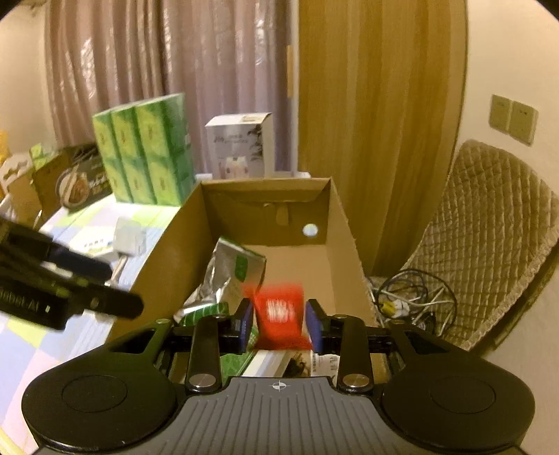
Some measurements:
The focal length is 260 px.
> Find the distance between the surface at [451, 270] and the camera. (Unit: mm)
Maybe 569 mm.
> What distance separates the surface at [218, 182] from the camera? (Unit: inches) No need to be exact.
I'd say 16 in.
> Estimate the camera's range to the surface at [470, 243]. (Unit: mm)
The depth is 504 mm.
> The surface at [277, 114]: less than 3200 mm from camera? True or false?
True
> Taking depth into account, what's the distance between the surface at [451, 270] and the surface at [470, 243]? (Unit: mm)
~96 mm
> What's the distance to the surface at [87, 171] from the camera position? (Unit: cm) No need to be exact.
60 cm, roughly.
